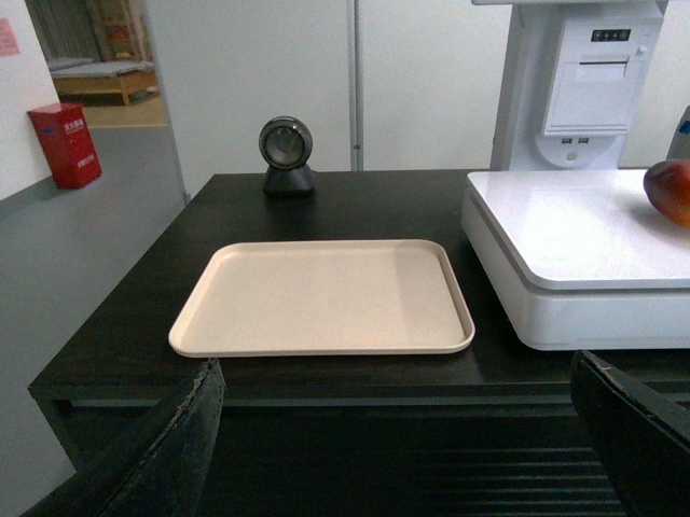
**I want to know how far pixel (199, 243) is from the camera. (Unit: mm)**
roughly 630mm

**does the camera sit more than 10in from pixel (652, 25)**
yes

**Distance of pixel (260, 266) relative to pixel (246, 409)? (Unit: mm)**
roughly 218mm

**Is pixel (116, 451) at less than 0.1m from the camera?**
yes

